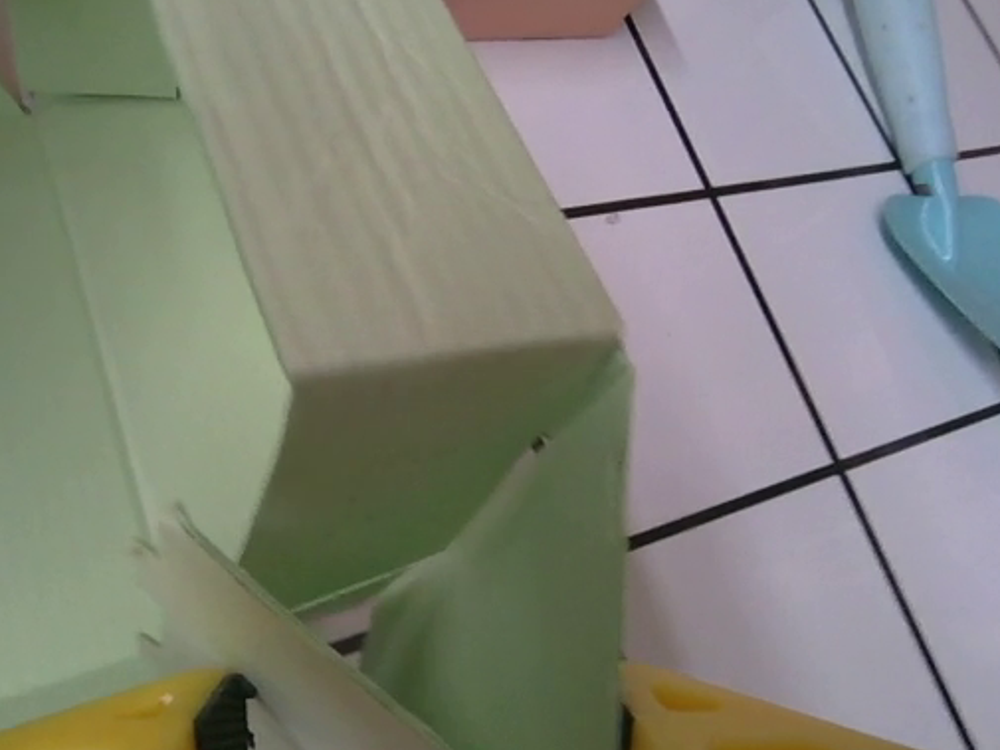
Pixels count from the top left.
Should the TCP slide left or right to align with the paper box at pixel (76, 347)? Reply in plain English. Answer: To grasp the paper box at pixel (76, 347), the jaws have to slide left.
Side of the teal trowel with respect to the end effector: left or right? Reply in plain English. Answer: To center on the teal trowel, the arm must translate right.
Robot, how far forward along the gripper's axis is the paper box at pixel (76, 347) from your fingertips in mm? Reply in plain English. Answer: Depth-wise, along the approach, the paper box at pixel (76, 347) lies in front of the fingers by 102 millimetres.
